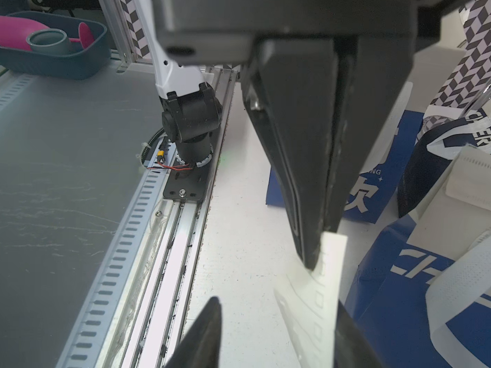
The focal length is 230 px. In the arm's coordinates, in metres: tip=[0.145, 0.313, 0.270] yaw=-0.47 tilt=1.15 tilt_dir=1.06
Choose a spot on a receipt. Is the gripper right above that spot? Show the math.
Receipt: pixel (316, 311)
Going straight down, the gripper lands at: (233, 348)
Error right in the image ~ 0.017 m
Error up in the image ~ -0.005 m (measured parallel to the ground, though from here the point appears above the landing spot)
Image right, in the arm's axes = (cos(yaw), sin(yaw)) = (cos(-0.47), sin(-0.47)) = (0.892, -0.453)
Image up, in the arm's axes = (-sin(yaw), cos(yaw)) = (0.453, 0.892)
Move = error right * image right + error up * image up = 0.017 * (0.892, -0.453) + (-0.005) * (0.453, 0.892) = (0.013, -0.012) m
Goal = tip + move = (0.145, 0.313) + (0.013, -0.012) = (0.158, 0.301) m
Length of the move = sqrt(0.013**2 + (-0.012)**2) = 0.018 m
Lined up (within 0.02 m)? 0.018 < 0.02, so yes
